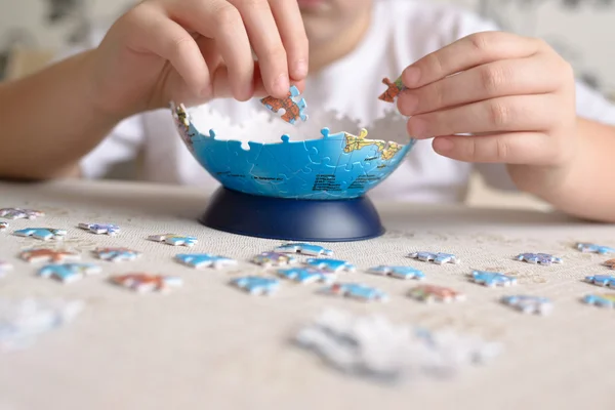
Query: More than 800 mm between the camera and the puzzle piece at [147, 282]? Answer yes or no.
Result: No.
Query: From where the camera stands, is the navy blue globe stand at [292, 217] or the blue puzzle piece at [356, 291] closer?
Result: The blue puzzle piece.
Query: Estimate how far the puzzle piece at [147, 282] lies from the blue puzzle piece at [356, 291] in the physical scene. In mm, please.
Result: 86 mm.
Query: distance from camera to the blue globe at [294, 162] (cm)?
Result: 48.7 cm.
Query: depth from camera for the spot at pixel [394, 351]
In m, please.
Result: 0.343 m.
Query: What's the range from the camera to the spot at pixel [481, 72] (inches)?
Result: 20.2 in.
